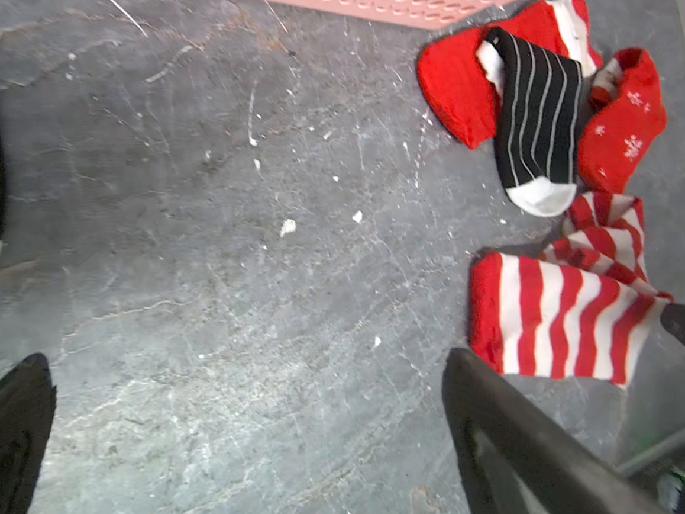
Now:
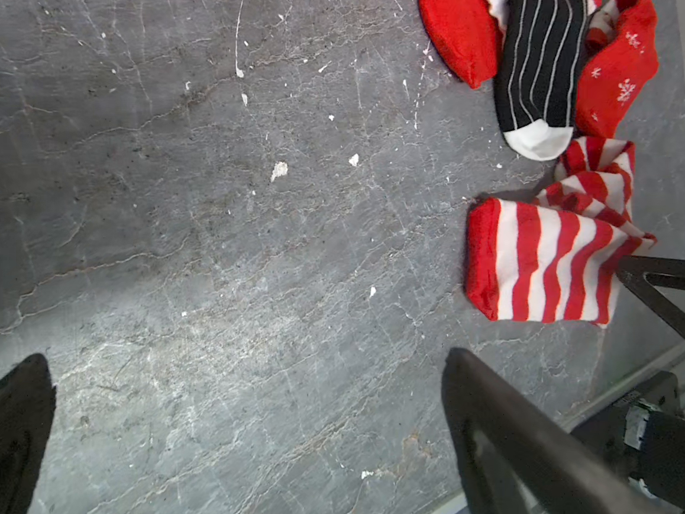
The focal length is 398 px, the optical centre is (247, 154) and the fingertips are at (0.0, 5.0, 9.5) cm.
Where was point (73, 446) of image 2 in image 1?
[102, 473]
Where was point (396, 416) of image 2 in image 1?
[403, 467]
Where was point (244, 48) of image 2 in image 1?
[257, 120]
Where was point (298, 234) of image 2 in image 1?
[305, 285]
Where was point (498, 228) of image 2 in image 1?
[501, 283]
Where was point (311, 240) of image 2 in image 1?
[317, 291]
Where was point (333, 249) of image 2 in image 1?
[339, 300]
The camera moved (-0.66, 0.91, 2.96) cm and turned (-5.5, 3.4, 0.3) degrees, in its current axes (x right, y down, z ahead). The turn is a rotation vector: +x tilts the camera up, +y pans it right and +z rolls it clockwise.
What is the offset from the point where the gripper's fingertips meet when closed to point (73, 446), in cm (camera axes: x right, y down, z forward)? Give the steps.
In image 1: (102, 473)
Lens distortion: small, but non-square pixels can throw off triangulation
Estimated depth ~ 15.3 cm
Right of the camera ~ -6.7 cm
Down from the camera ~ 10.5 cm
From the fingertips = (right, down, depth) - fingertips = (-6.7, 10.5, 15.3) - (0.0, 5.0, 9.5) = (-6.7, 5.5, 5.8) cm
Between the fingers? no
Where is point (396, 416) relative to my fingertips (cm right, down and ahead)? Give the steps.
In image 1: (403, 467)
Lens distortion: small
Without the rotation = (403, 467) rotated by (5.5, -3.4, -0.3) degrees = (369, 403)
Parallax in x = 369 - 396 = -27 px
Pixels from centre = 369 - 247 = 122 px
Depth = (focal length * move right - pixels from centre * move ahead) / parallax = (398 * (-0.66) - 122 * 2.96) / (-27) = (-262.68 - 361.12) / (-27) = -623.8 / (-27) = 23.1 cm
Right of the camera ~ 8.7 cm
Down from the camera ~ 14.3 cm
From the fingertips = (right, down, depth) - fingertips = (8.7, 14.3, 23.1) - (0.0, 5.0, 9.5) = (8.7, 9.3, 13.6) cm
Between the fingers? no
